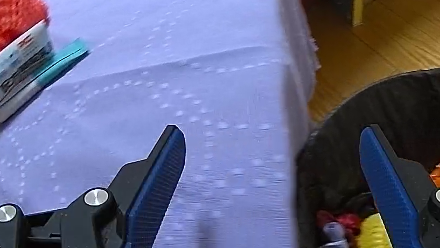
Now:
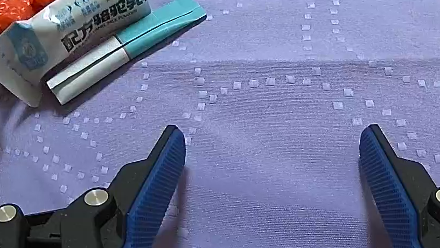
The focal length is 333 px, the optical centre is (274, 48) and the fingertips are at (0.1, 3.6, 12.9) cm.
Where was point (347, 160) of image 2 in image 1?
[153, 134]
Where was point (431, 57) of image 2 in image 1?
[232, 49]
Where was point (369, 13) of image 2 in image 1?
[194, 25]
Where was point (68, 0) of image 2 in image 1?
out of view
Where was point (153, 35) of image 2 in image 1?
[54, 69]
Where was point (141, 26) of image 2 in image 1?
[48, 65]
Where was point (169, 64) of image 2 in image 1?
[61, 86]
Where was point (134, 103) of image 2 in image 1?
[41, 114]
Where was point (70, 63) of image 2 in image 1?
[7, 99]
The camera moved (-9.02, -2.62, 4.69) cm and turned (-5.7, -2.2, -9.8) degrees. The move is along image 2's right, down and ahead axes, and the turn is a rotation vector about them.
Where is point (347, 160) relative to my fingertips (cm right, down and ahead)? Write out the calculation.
In image 1: (153, 134)
Lens distortion: too large to triangulate
Estimated depth: about 12.0 cm
Right of the camera: about 2.8 cm
Down from the camera: about 4.3 cm
Offset = (right, down, depth) - fingertips = (2.8, 4.3, 12.0) - (0.1, 3.6, 12.9) = (2.7, 0.7, -0.9) cm
Between the fingers? maybe
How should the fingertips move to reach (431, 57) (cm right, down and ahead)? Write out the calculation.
In image 1: (232, 49)
Lens distortion: too large to triangulate
Estimated depth: about 15.0 cm
Right of the camera: about 7.7 cm
Down from the camera: about 0.4 cm
Offset = (right, down, depth) - fingertips = (7.7, 0.4, 15.0) - (0.1, 3.6, 12.9) = (7.6, -3.2, 2.1) cm
Between the fingers? no
